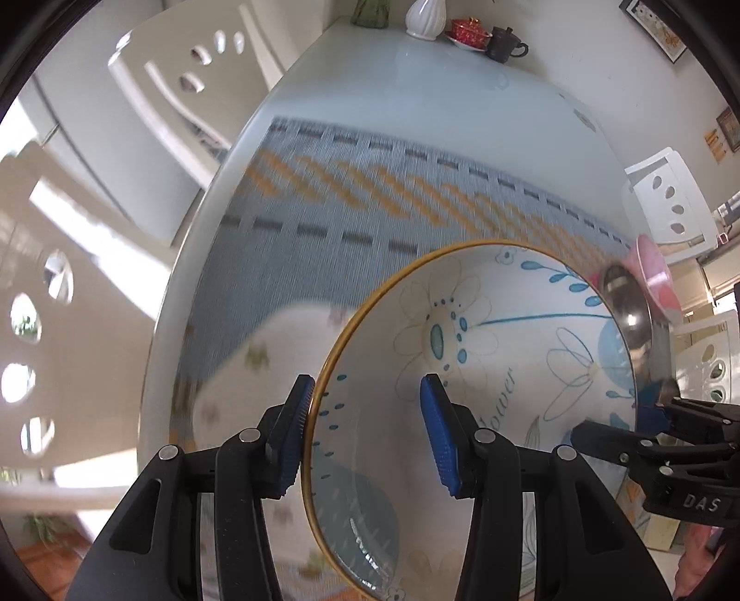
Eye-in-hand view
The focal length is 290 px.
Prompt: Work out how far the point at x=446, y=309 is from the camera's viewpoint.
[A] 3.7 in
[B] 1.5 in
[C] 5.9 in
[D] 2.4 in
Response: [C] 5.9 in

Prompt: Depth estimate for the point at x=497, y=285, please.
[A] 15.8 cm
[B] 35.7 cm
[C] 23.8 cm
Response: [A] 15.8 cm

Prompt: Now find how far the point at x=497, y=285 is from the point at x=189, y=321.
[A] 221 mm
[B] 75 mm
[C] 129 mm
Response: [A] 221 mm

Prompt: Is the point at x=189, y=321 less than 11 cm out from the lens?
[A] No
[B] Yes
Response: [A] No

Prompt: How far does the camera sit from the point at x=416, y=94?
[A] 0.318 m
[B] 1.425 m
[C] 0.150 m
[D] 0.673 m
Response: [A] 0.318 m

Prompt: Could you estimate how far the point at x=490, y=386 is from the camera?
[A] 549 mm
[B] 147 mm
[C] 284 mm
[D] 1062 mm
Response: [B] 147 mm

